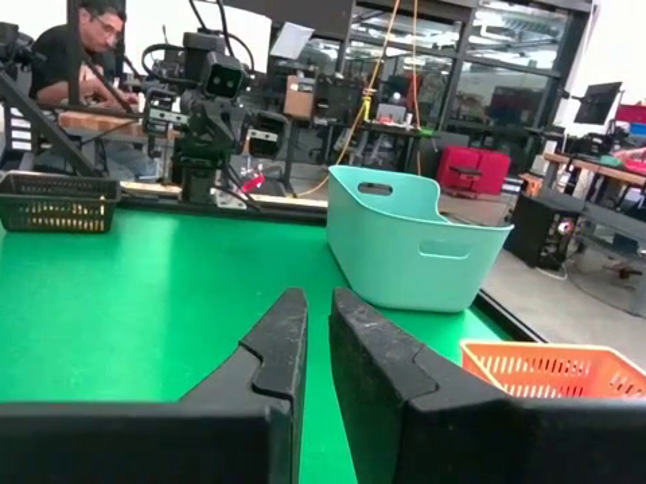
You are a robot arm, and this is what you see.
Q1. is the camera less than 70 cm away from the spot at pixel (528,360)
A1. yes

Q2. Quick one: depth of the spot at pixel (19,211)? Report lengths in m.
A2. 0.543 m

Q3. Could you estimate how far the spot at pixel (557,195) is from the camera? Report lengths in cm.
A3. 349.5 cm

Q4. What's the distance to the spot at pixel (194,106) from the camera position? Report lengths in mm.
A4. 529 mm

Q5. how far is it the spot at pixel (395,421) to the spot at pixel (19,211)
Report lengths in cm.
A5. 63.3 cm

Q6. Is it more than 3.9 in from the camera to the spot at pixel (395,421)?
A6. no

